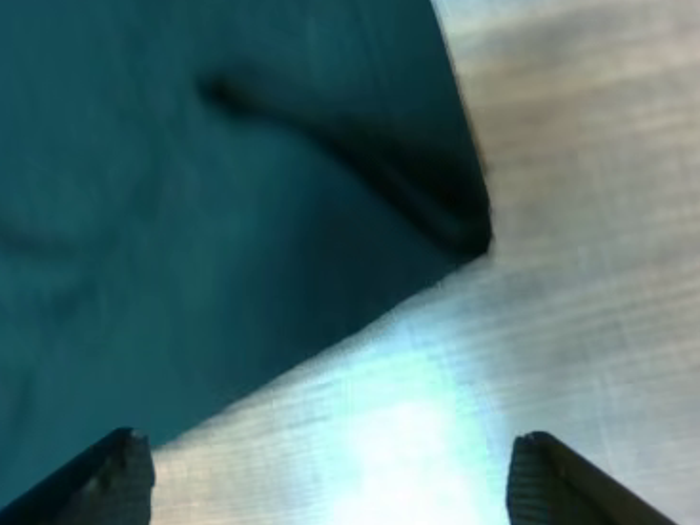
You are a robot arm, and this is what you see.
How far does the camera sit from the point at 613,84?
14.9 centimeters

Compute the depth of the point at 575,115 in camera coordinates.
15.3 centimeters

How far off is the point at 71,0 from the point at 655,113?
15.0 centimeters

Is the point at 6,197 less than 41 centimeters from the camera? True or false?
True

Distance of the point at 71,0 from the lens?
15.6 centimeters

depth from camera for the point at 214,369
19.3 centimeters

